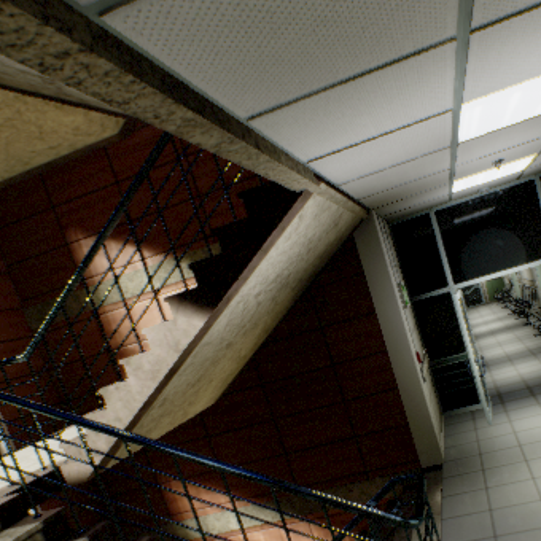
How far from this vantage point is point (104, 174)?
24.2 feet

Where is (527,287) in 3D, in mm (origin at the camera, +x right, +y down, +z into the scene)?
(8030, 507, 14955)

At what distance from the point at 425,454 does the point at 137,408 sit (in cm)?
370

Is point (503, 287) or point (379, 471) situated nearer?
point (379, 471)

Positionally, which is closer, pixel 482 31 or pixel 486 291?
pixel 482 31

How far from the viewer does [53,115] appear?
20.3 feet

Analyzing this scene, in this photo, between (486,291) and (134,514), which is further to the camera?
(486,291)

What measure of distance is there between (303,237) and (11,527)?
3043 millimetres

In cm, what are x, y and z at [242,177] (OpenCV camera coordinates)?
(-28, -107, 675)

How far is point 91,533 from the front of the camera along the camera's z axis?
3423mm

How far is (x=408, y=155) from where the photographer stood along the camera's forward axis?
155 inches

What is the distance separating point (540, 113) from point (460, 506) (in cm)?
367

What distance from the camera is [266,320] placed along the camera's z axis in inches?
226

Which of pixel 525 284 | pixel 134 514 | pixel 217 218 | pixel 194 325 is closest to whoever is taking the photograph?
pixel 194 325

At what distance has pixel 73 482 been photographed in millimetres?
4405

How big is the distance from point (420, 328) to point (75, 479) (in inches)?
214

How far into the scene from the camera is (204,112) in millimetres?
2100

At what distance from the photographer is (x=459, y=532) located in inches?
164

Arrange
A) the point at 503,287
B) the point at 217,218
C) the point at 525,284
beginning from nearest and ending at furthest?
1. the point at 217,218
2. the point at 525,284
3. the point at 503,287

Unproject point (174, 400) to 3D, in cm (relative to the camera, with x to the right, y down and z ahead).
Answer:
(-88, 125, 489)

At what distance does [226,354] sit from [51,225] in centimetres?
362

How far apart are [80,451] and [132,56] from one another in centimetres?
361

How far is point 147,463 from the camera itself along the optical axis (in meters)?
7.32
